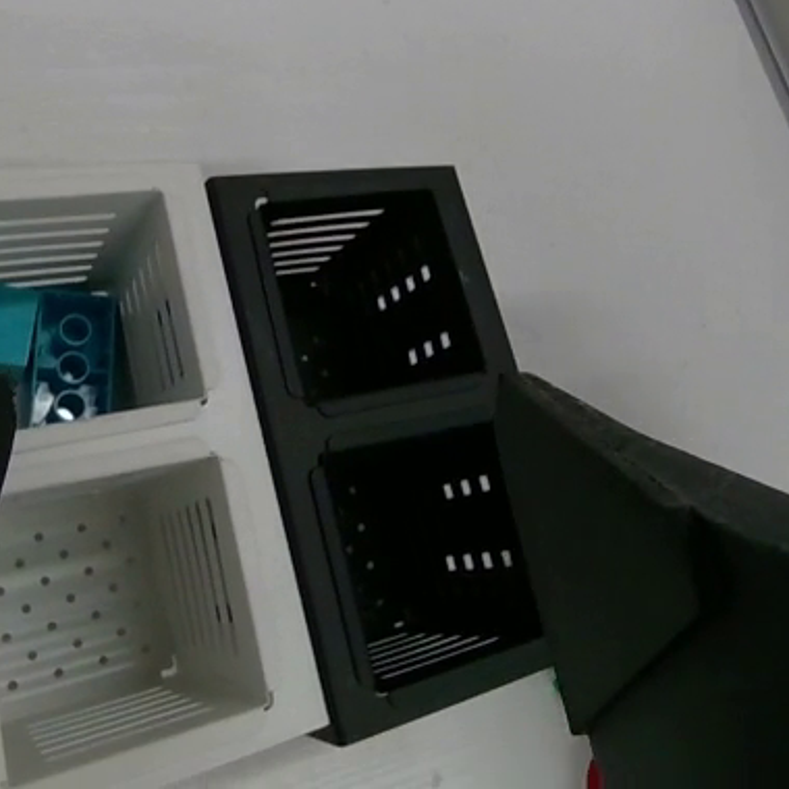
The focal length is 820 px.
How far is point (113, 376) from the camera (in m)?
0.348
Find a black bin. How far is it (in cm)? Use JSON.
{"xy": [368, 316], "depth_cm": 37.7}
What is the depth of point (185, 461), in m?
0.250
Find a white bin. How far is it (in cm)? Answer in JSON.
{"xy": [133, 653], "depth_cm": 32.7}
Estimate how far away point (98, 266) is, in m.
0.331
